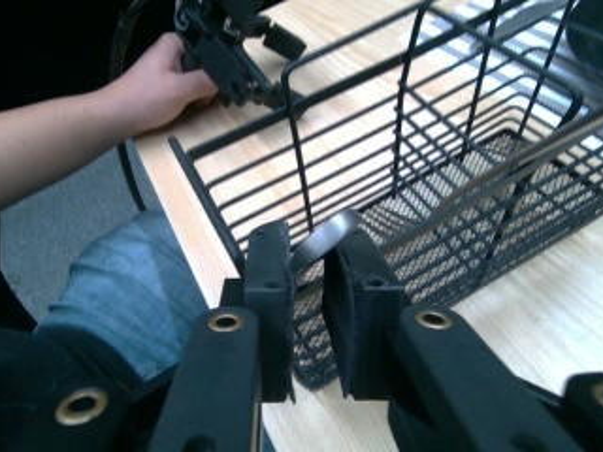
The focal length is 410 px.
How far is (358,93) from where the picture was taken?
0.38 m

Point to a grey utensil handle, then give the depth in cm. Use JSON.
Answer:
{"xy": [323, 236], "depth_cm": 9.3}

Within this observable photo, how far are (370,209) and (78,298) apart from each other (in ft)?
0.95

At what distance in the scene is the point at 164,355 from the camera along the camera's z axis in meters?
0.34

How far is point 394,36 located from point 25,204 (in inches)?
58.07

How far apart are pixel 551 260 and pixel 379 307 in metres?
0.23

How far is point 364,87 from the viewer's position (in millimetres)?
382

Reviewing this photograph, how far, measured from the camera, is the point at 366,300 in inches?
2.99

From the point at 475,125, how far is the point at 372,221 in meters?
0.12

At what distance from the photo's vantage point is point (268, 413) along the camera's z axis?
0.22m

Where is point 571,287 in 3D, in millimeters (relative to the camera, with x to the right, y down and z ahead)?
(154, 35, 244)

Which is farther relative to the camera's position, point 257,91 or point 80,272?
point 80,272

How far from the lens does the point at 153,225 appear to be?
0.42 metres

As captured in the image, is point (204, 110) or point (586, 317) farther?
point (204, 110)

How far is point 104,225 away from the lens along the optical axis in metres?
1.28

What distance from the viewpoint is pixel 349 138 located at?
13.69 inches

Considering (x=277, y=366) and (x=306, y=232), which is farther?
(x=306, y=232)

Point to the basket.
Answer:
(438, 142)

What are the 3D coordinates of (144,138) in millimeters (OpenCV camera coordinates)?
(-154, -86, 388)
